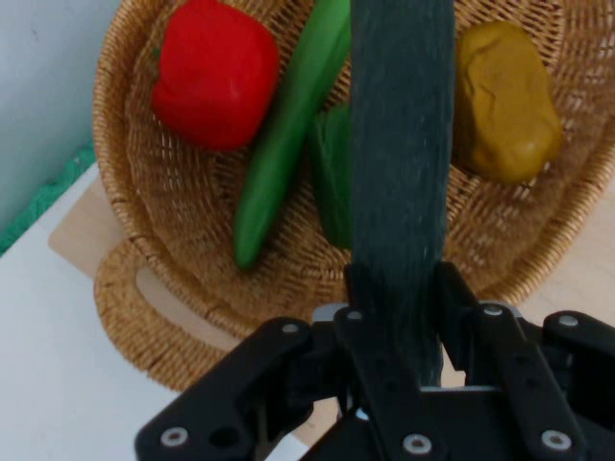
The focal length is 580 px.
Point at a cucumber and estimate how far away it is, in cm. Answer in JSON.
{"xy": [323, 48], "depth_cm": 34.8}
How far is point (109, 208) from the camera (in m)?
0.367
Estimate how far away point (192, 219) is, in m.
0.354
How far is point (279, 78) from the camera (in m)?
0.357
